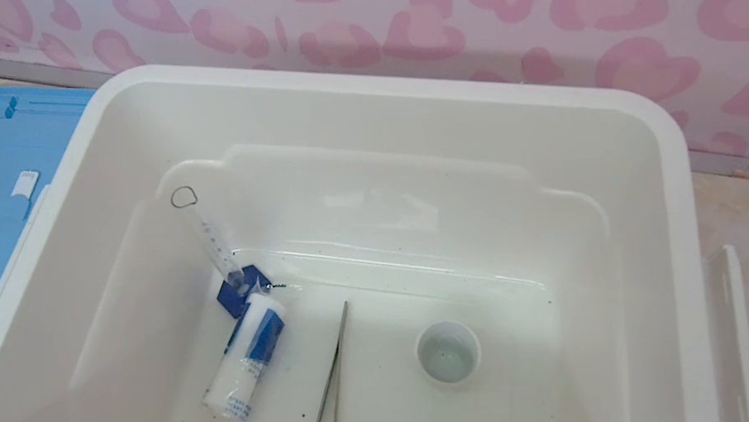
**At which pixel can you see a tiny white cup, and how far away, in m?**
[447, 353], 0.41 m

**Locate a white blue-labelled bottle and estimate the distance from the camera (m).**
[247, 362], 0.39 m

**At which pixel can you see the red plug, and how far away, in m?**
not visible

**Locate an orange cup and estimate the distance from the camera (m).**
not visible

